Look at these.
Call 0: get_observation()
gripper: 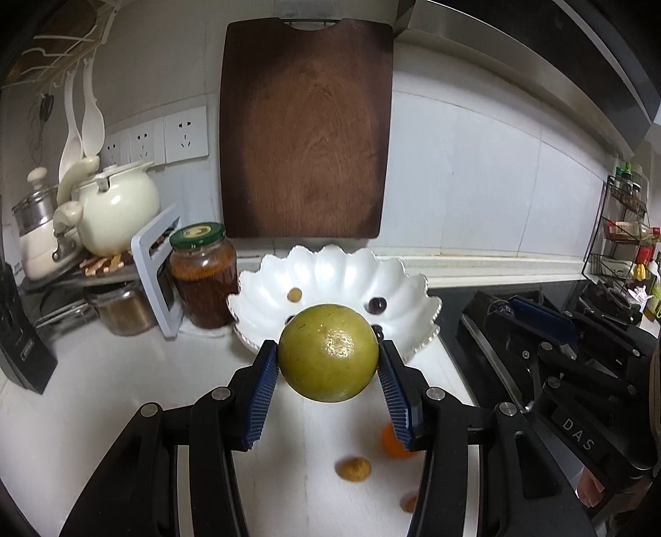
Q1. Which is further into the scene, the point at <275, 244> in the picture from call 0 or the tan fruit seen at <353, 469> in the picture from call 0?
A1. The farther one is the point at <275, 244> in the picture from call 0.

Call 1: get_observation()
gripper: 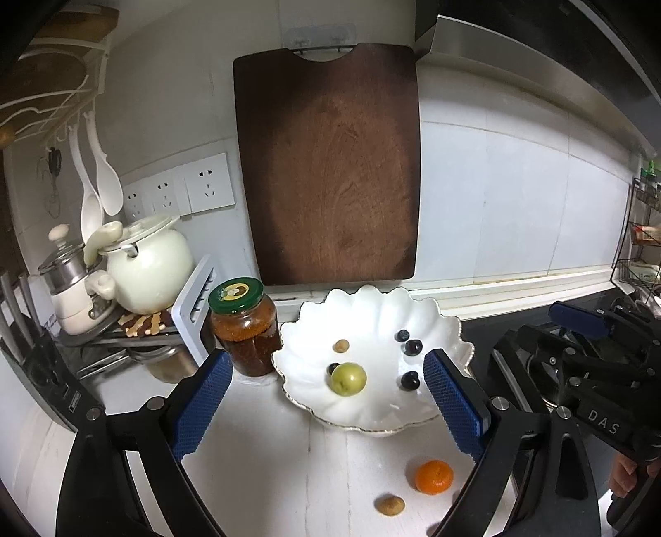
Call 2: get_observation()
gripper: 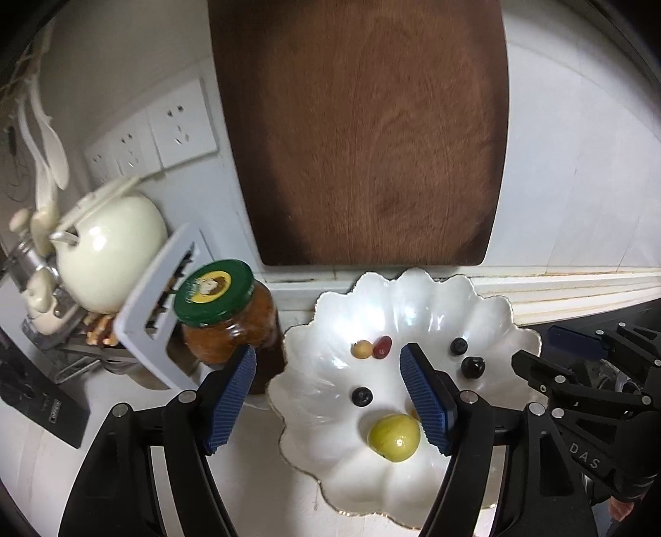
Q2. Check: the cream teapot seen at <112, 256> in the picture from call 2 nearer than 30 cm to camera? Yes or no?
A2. yes

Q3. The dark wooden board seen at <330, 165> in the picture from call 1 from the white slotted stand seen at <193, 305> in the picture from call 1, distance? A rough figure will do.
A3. It comes to 28 cm.

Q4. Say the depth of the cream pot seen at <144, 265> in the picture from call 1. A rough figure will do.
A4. 29 cm from the camera.

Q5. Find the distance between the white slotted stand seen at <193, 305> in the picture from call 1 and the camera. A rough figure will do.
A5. 32 cm, roughly.

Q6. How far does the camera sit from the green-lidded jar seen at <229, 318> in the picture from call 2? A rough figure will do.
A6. Roughly 20 cm.

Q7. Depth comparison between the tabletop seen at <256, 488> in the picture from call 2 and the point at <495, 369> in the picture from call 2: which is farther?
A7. The point at <495, 369> in the picture from call 2 is farther.

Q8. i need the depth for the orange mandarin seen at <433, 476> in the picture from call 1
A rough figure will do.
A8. Looks like 20 cm.

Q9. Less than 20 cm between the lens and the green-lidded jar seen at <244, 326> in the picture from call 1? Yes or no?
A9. no

